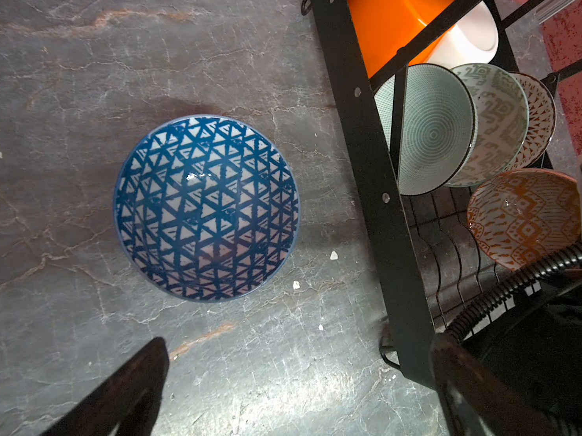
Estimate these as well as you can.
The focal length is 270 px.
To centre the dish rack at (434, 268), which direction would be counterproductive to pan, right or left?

left

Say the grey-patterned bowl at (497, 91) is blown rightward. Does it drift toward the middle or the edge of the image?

the edge

